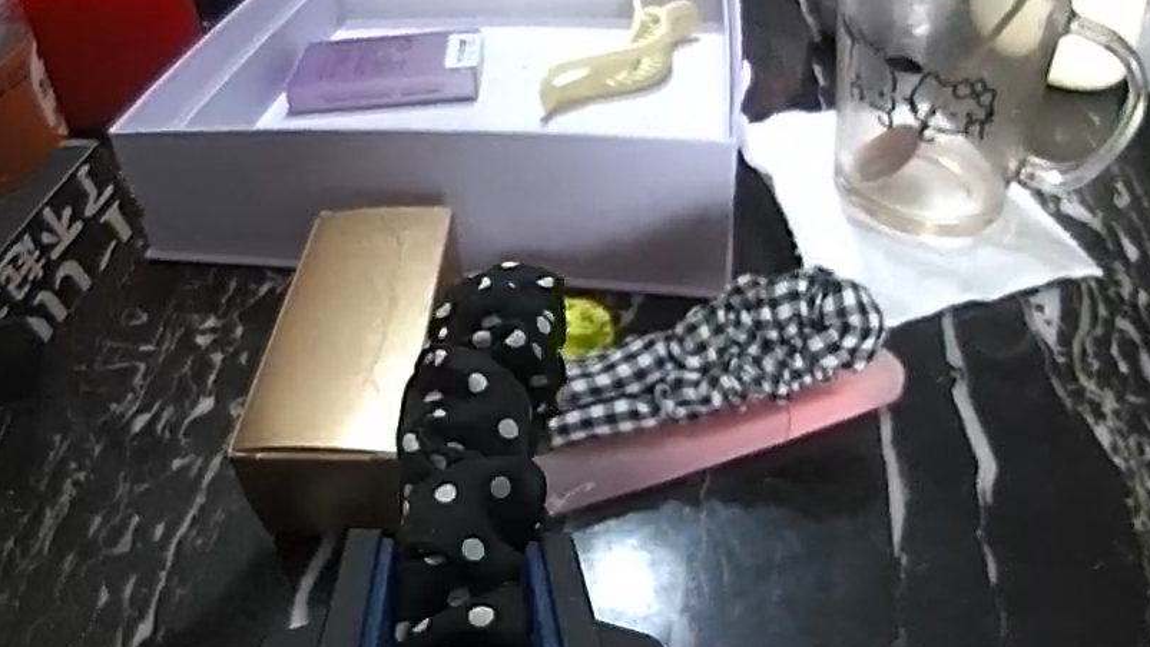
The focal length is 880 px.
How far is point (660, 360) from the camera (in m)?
0.225
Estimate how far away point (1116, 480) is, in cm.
20.3
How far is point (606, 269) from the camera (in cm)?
28.8
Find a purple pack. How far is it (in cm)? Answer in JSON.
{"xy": [403, 67], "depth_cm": 39.6}
